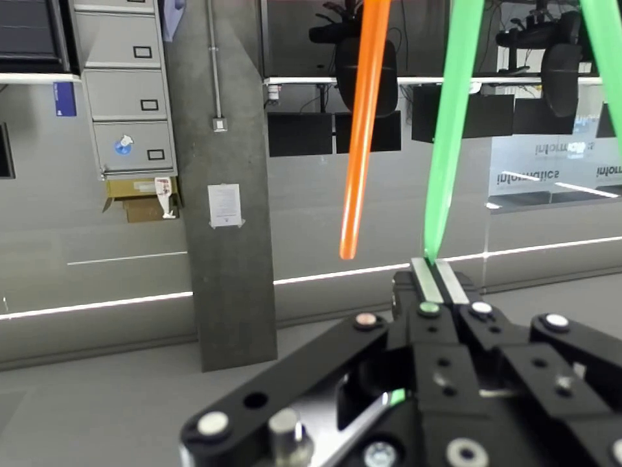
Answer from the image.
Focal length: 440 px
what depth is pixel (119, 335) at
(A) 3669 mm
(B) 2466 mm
A
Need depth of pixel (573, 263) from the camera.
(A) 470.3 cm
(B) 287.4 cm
A
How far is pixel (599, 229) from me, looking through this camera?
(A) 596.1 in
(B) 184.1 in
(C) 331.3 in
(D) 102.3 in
B
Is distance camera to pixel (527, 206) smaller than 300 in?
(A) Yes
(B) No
A
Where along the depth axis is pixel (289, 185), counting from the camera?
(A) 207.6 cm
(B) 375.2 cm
B
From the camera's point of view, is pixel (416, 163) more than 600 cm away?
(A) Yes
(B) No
B
